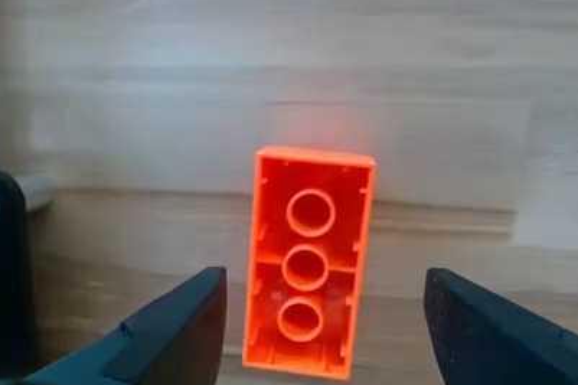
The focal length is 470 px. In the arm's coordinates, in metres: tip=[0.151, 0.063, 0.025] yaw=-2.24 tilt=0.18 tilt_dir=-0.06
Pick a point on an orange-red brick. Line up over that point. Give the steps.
Orange-red brick: pixel (310, 258)
Going straight down, the gripper lands at: (335, 261)
Error right in the picture: about -0.007 m
Error up in the picture: about 0.001 m
Picture right, in the arm's axes = (cos(yaw), sin(yaw)) = (cos(-2.24), sin(-2.24)) = (-0.620, -0.784)
Picture up, in the arm's axes = (-sin(yaw), cos(yaw)) = (0.784, -0.620)
Move = error right * picture right + error up * picture up = -0.007 * (-0.620, -0.784) + 0.001 * (0.784, -0.620) = (0.005, 0.005) m
Target = tip + move = (0.151, 0.063) + (0.005, 0.005) = (0.156, 0.068) m
Length of the move = sqrt(0.005^2 + 0.005^2) = 0.007 m
Already lined up (within 0.02 m)? 0.007 < 0.02, so yes
